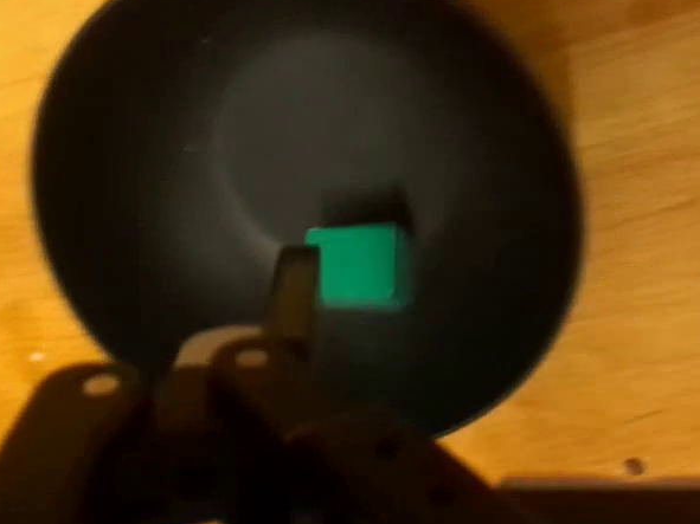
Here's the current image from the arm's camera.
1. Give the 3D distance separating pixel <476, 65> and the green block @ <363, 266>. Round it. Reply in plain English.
approx 8 centimetres
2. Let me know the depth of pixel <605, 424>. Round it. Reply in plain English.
Maybe 35 centimetres.
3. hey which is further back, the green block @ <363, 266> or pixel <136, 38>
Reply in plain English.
The farther one is the green block @ <363, 266>.
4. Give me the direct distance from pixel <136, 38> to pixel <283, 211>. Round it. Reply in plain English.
Best guess: 9 centimetres.
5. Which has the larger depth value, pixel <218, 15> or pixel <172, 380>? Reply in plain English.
Pixel <218, 15> sits farther back.
